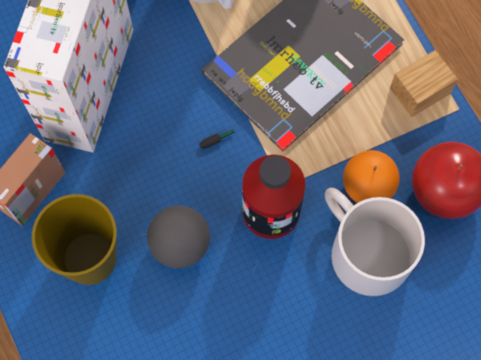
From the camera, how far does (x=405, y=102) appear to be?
1.061 m

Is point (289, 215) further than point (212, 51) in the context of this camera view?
No

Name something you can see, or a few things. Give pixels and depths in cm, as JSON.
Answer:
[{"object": "cup", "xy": [77, 238], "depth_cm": 102.1}, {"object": "plug", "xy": [213, 139], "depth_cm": 105.1}]

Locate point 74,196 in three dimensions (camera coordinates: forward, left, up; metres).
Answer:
(0.937, 0.166, -0.016)

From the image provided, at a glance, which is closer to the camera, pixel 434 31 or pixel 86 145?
pixel 86 145

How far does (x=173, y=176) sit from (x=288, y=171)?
0.188 metres

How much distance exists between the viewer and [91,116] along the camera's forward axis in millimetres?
1009

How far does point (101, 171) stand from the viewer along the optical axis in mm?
1050

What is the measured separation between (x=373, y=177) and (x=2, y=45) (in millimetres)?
462

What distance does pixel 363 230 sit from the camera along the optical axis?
40.27 inches

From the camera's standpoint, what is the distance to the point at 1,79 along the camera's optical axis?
108.7 cm

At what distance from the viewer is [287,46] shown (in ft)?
3.564

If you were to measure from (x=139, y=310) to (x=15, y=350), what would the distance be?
2.231 ft

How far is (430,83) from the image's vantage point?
1039 millimetres

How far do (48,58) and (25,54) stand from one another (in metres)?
0.023

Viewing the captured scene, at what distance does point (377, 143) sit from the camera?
1.059 metres

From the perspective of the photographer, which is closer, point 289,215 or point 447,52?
point 289,215

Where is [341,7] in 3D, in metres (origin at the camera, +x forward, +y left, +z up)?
(1.102, -0.119, 0.204)
